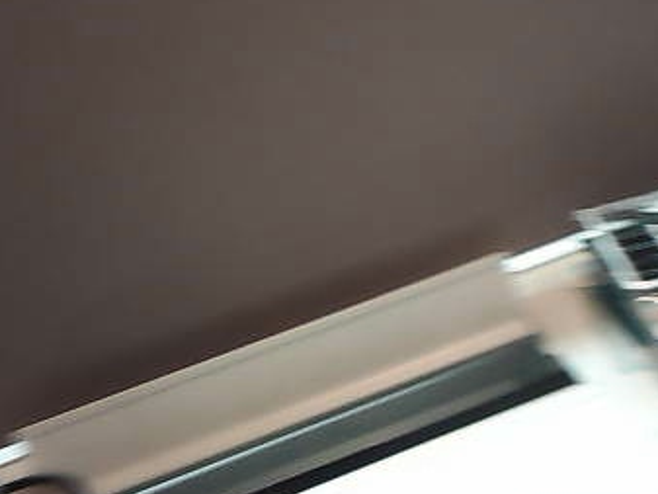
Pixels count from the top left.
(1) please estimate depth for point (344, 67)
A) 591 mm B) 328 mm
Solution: A
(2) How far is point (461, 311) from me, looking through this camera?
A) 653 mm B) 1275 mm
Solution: A
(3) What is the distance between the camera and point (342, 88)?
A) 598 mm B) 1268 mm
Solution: A
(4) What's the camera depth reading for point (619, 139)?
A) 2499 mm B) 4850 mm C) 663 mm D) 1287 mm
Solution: C
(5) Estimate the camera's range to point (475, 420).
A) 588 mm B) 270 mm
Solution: A
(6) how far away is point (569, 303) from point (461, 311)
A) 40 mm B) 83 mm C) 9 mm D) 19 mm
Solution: B
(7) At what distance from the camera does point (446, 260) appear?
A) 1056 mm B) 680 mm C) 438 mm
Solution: B
